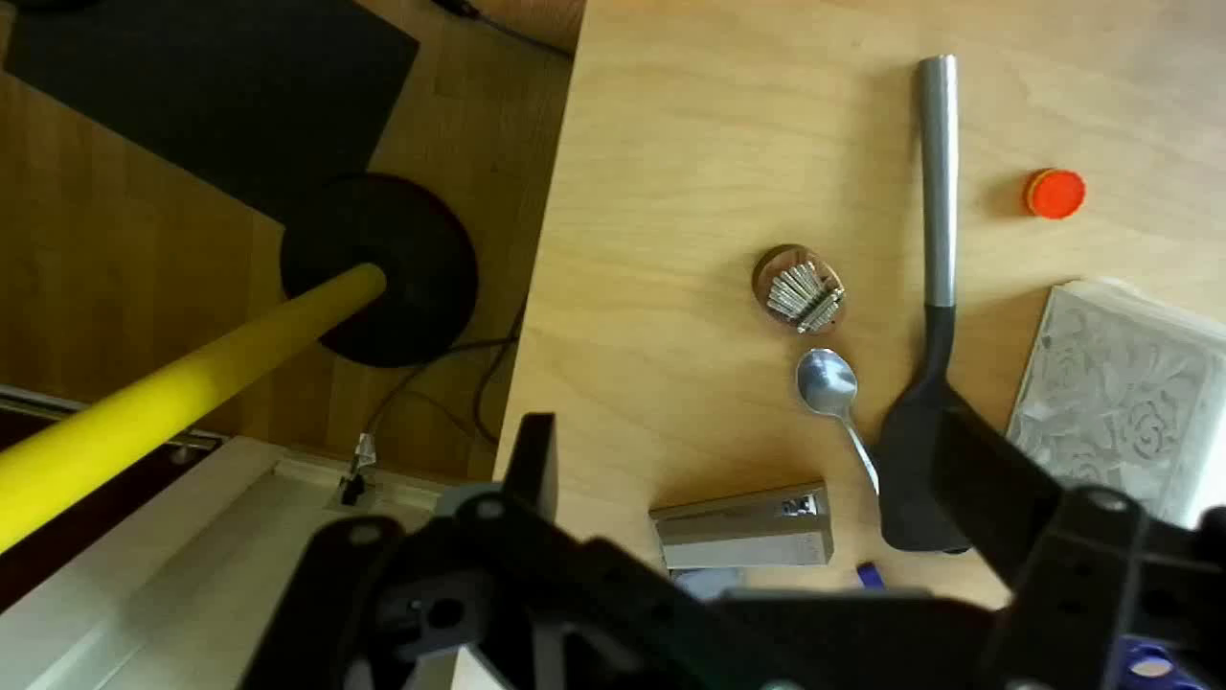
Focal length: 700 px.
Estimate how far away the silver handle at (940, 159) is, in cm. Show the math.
Physical size ≈ 16.2 cm
Edge pixels: (938, 56), (944, 306)
Apparent size = sqrt((944 - 938)^2 + (306 - 56)^2) = 250 px
Depth = focal length * physical size / apparent size = 700 * 16.2 / 250 = 45.4 cm
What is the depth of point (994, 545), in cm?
13.5
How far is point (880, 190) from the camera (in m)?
0.477
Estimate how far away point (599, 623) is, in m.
0.084
